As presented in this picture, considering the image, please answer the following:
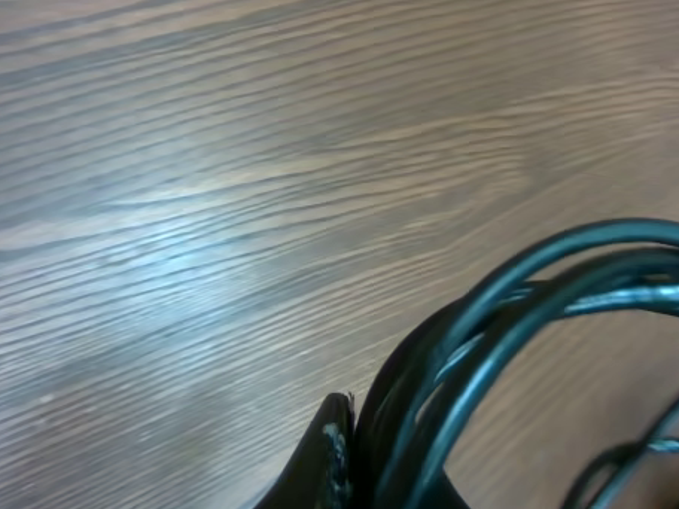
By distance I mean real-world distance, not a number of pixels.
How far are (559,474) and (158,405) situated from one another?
0.282 meters

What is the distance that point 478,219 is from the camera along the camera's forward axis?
0.362 metres

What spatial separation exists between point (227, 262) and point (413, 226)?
13.0 centimetres

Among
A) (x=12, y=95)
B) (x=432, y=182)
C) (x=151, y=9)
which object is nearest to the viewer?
(x=12, y=95)

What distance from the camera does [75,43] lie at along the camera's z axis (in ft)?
0.908

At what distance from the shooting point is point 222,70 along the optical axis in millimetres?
307

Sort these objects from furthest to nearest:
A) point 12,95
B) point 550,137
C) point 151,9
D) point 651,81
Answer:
point 651,81 → point 550,137 → point 151,9 → point 12,95

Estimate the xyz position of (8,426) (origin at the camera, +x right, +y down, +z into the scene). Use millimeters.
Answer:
(-151, 79, 232)

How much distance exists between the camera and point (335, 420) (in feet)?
0.270

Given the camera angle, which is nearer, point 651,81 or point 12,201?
point 12,201

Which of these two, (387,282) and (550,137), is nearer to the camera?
(387,282)

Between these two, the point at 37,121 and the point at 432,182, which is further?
the point at 432,182

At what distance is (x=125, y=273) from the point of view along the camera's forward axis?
0.263m

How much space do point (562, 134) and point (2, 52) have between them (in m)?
0.407

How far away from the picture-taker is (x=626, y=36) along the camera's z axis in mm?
494

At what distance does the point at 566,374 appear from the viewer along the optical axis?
1.200ft

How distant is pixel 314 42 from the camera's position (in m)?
0.338

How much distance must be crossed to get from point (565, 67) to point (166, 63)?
355 millimetres

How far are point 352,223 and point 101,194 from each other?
0.477 feet

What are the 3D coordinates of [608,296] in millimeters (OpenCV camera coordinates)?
(54, 9, 93)

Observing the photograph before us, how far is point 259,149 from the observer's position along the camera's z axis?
30.6cm

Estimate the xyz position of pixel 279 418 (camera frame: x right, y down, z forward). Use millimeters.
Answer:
(-34, 93, 278)
